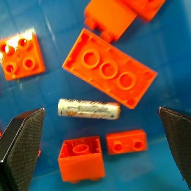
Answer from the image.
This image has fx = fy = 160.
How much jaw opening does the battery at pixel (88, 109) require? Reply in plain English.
Around 1.3 centimeters across.

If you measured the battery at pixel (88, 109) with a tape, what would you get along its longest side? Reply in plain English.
It measures roughly 4.8 centimeters.

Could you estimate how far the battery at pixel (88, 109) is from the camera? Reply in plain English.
Maybe 12.6 centimeters.

